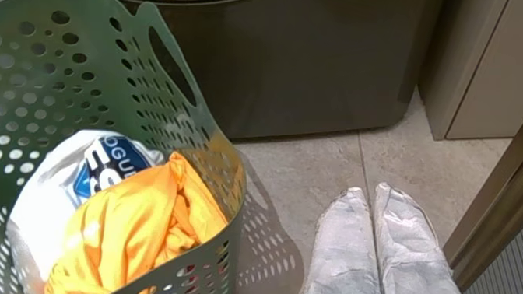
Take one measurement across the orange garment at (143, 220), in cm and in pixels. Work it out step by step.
Real size ~ 21.0 cm
Endpoints: (50, 273), (206, 186)
Apparent size = sqrt((206 - 50)**2 + (273 - 186)**2) = 179 px
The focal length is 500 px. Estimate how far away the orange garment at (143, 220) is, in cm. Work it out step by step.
Depth = focal length * real size / apparent size = 500 * 21.0 / 179 = 58.7 cm
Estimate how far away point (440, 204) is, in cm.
83.4
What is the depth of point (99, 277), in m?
0.600
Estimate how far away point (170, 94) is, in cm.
56.8
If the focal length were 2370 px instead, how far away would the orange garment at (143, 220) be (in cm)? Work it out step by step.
Depth = focal length * real size / apparent size = 2370 * 21.0 / 179 = 278.0 cm
